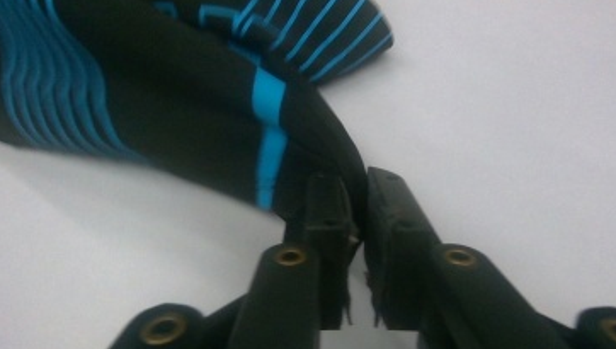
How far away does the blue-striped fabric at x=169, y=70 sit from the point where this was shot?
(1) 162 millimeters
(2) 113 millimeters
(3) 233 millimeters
(2) 113 millimeters
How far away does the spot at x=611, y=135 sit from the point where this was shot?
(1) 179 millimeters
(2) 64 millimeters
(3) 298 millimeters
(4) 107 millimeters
(1) 179 millimeters
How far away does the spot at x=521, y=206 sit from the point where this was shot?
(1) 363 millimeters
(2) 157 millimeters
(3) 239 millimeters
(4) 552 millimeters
(2) 157 millimeters
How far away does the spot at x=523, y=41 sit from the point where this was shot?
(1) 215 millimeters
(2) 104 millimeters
(1) 215 millimeters
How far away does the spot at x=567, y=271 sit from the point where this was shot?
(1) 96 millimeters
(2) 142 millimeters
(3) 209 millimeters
(2) 142 millimeters
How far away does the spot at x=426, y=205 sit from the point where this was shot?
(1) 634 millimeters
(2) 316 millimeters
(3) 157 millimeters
(3) 157 millimeters
